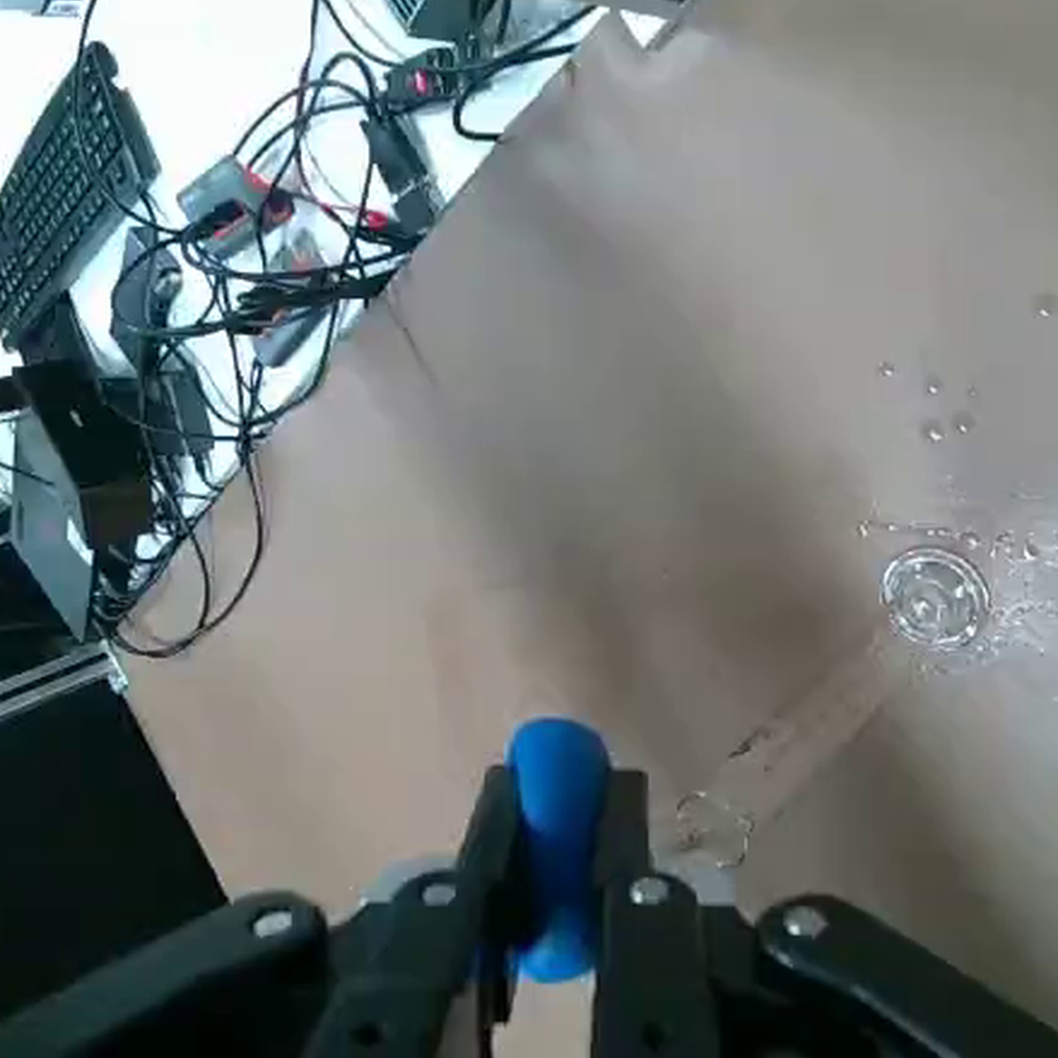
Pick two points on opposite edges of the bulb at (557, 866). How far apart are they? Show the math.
True span ≈ 3.7 cm
Edges: (557, 719), (557, 982)
Apparent span = 982 − 719 = 263 px
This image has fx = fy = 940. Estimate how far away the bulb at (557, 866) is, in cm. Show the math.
Depth = focal length × true span ÷ apparent span = 940 × 3.7 ÷ 263 = 13.2 cm
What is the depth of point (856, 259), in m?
0.493
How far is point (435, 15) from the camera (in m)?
0.568
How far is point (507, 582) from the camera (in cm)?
72.6
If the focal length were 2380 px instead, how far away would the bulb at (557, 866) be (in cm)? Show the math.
Depth = focal length × true span ÷ apparent span = 2380 × 3.7 ÷ 263 = 33.5 cm
